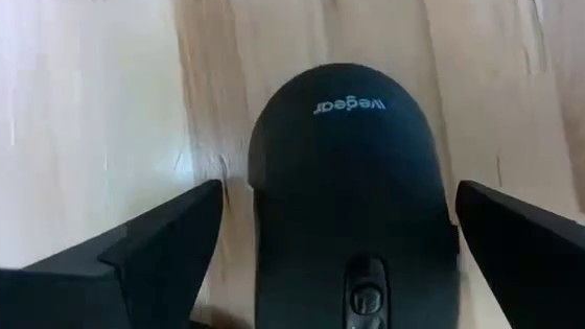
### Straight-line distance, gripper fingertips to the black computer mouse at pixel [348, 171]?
Approximately 0.022 m

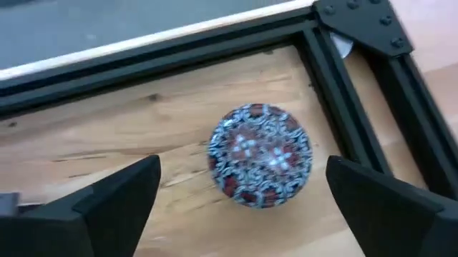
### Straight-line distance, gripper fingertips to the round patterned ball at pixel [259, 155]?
Approximately 0.027 m

